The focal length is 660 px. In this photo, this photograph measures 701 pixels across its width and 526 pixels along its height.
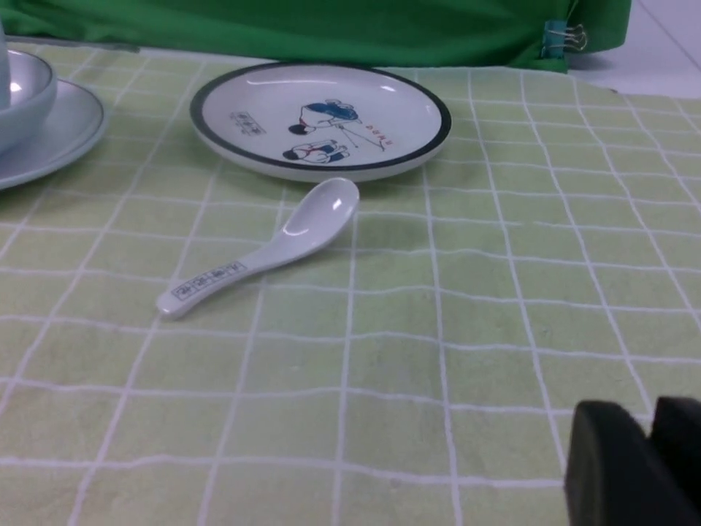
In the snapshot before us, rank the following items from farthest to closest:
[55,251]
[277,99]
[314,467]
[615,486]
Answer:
1. [277,99]
2. [55,251]
3. [314,467]
4. [615,486]

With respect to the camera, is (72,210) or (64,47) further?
(64,47)

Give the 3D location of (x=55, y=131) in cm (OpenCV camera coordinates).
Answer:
(-19.7, -8.8, 45.5)

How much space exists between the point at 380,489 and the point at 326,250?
0.166 meters

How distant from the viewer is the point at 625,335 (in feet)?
1.128

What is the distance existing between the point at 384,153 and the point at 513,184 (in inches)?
3.77

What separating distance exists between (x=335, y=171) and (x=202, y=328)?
14.0cm

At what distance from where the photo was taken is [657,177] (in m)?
0.489

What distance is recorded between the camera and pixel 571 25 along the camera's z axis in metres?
0.636

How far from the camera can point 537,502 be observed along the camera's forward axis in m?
0.260

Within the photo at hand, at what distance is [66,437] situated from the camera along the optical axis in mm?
280

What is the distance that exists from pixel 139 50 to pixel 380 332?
0.422 meters

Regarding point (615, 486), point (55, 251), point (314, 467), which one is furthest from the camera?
point (55, 251)

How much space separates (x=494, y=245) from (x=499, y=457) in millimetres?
162

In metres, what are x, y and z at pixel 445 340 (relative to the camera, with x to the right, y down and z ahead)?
(0.048, 0.040, 0.336)

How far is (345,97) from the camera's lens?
0.528m

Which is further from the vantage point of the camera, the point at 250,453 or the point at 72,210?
the point at 72,210

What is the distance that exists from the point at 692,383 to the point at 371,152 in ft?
0.835

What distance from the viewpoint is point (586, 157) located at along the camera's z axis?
511 millimetres

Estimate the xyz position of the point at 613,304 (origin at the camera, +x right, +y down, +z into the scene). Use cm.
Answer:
(14.7, 2.3, 36.5)

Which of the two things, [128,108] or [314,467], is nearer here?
[314,467]

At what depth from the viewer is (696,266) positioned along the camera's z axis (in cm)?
39.8

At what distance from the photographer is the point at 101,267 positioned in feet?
1.223
